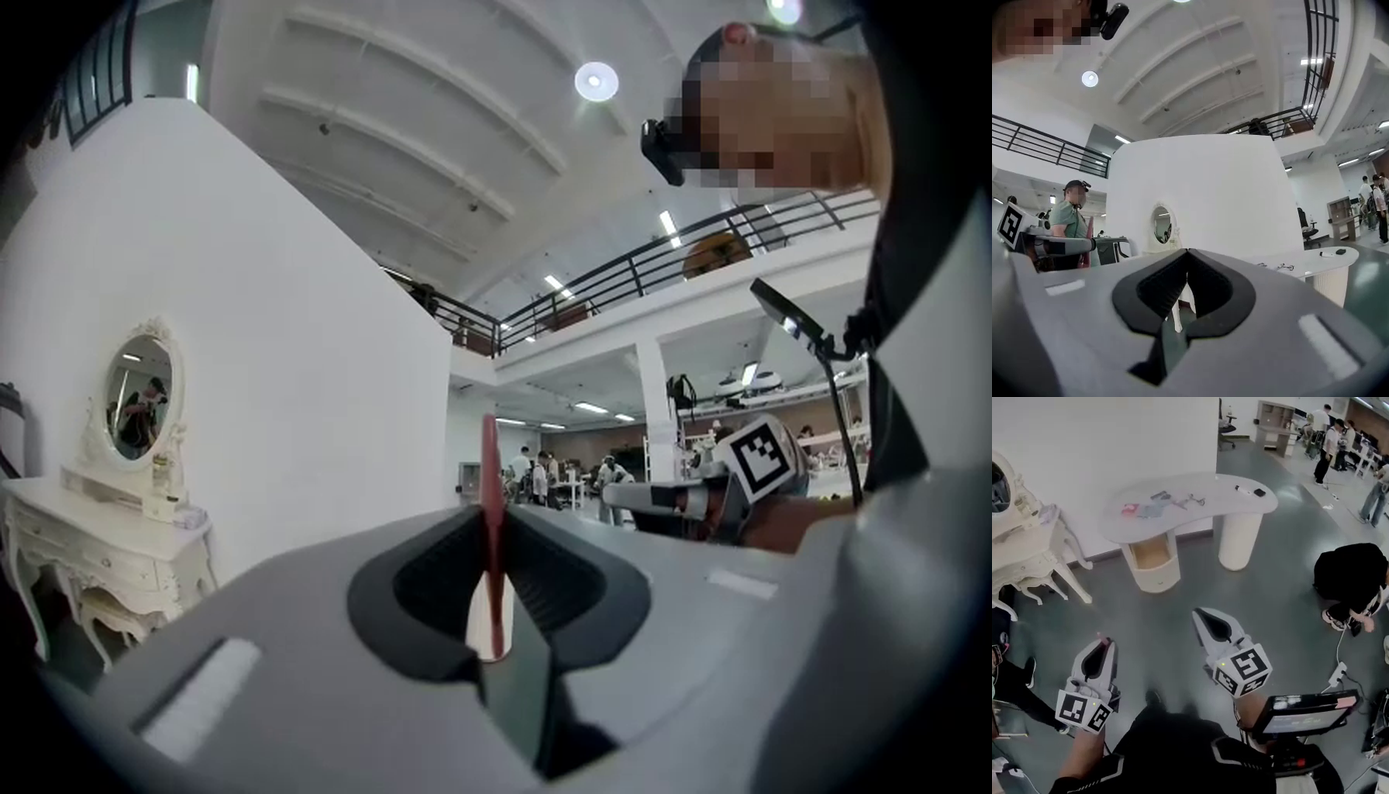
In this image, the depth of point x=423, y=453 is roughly 1.36 m.
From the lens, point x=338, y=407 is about 1.08 m away.
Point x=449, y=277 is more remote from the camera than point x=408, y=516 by 4.84 m.
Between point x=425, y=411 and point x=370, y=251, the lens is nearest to point x=425, y=411.
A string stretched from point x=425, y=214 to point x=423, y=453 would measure 5.42 m.
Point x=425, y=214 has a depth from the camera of 4.32 m.
